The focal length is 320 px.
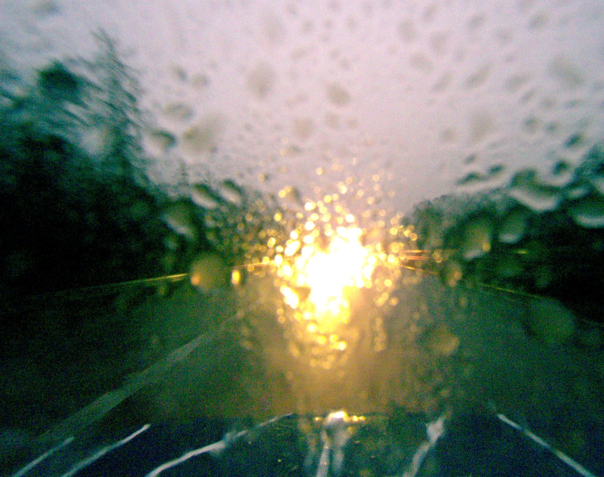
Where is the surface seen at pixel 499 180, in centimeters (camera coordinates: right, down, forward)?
(4142, -1212, 6315)

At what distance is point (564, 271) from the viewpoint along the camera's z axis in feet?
27.5

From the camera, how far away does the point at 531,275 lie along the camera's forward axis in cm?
995

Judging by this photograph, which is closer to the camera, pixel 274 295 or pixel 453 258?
pixel 274 295

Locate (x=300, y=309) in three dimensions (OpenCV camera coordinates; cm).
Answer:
(-2, 207, 923)

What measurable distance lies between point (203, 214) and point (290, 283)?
1389cm

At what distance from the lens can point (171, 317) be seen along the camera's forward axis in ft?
29.7

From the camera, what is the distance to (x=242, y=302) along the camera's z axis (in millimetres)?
10957

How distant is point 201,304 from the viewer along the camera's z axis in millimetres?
11136

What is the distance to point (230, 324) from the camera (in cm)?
782

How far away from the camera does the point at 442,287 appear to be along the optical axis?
12.5m

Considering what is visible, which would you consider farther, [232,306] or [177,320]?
[232,306]

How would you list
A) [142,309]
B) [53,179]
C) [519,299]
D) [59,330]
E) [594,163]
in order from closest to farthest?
[59,330] < [519,299] < [142,309] < [53,179] < [594,163]

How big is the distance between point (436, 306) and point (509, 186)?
226ft

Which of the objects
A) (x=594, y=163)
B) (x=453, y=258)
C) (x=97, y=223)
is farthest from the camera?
(x=594, y=163)

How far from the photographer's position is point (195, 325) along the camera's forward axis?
7.80m

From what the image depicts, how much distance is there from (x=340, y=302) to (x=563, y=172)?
64.5 m

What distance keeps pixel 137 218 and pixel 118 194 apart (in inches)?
134

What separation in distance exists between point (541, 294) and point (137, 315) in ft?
39.2

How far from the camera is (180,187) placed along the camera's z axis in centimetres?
8162

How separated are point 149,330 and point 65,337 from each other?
5.21ft

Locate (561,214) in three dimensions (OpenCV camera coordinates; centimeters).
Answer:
(5227, -480, 5914)

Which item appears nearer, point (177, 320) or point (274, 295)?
point (177, 320)
